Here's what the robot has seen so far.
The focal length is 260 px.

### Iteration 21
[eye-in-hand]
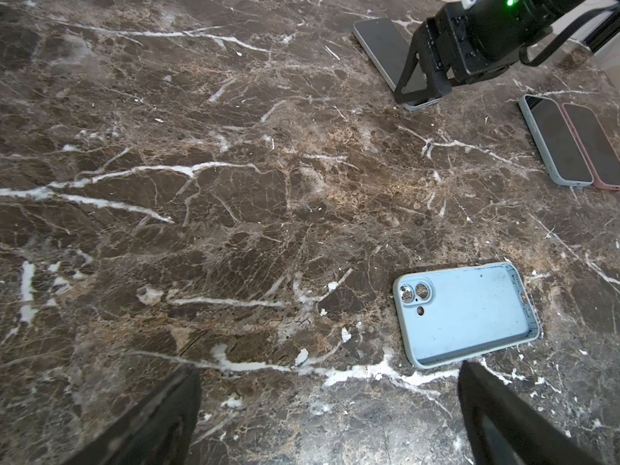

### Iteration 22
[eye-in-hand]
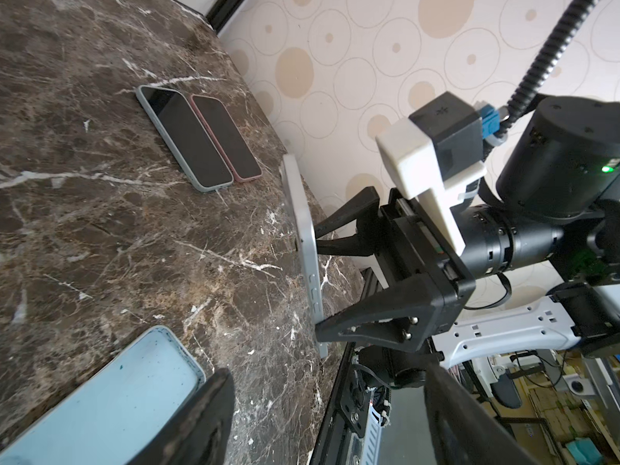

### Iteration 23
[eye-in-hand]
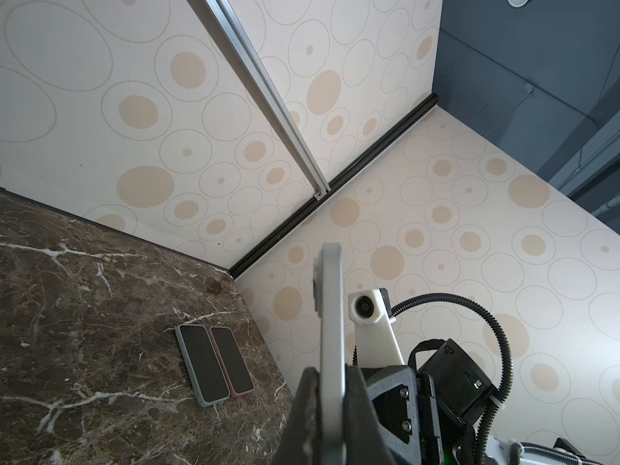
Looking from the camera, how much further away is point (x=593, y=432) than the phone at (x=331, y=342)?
roughly 0.448m
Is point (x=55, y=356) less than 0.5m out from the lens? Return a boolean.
true
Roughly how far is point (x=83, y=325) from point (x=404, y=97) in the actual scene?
roughly 0.923m
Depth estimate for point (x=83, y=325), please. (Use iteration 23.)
roughly 0.382m
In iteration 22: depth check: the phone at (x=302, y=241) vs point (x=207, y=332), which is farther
point (x=207, y=332)
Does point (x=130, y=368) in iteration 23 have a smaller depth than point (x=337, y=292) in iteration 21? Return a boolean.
false
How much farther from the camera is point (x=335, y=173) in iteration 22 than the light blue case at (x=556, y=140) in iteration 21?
0.334m
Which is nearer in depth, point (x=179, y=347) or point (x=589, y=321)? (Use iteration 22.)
point (x=179, y=347)
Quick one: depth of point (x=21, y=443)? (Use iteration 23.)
roughly 0.264m
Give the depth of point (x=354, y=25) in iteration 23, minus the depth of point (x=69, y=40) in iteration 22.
0.250m
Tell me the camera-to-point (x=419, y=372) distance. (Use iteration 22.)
roughly 0.379m
